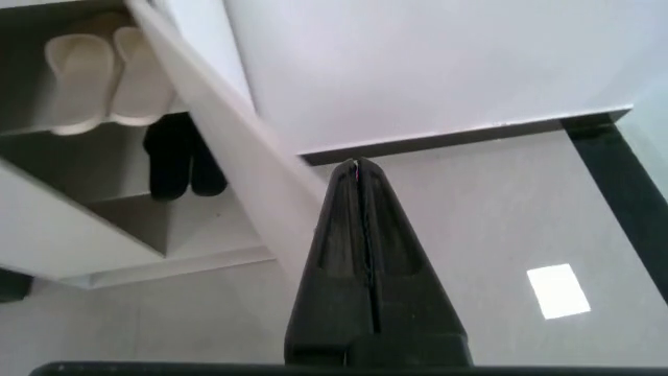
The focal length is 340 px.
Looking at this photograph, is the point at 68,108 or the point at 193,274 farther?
the point at 193,274

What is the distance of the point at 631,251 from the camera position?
994 millimetres

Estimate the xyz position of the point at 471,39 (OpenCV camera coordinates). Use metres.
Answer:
(0.335, -0.347, 0.812)

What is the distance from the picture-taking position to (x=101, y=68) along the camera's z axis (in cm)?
53.6

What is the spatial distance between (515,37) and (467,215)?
0.487 metres

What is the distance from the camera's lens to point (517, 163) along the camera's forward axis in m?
1.094

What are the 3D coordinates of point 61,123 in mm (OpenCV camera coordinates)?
(-394, -90, 501)

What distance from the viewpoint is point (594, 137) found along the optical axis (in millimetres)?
1111

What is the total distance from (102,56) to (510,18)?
0.823 meters

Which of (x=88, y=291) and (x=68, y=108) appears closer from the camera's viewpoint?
(x=68, y=108)

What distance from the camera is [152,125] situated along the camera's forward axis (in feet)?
2.478

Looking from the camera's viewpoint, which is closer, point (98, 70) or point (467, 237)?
point (98, 70)

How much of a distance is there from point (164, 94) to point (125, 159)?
31.5cm

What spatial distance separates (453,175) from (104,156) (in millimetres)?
914

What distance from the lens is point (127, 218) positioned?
3.084 ft

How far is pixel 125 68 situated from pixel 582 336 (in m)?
1.225

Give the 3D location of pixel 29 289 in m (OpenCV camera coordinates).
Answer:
(-0.890, 0.310, 1.016)

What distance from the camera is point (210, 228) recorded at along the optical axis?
3.113ft

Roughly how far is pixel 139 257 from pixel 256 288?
0.358 meters

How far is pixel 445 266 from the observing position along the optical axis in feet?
3.209

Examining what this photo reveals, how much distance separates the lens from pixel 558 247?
3.297ft
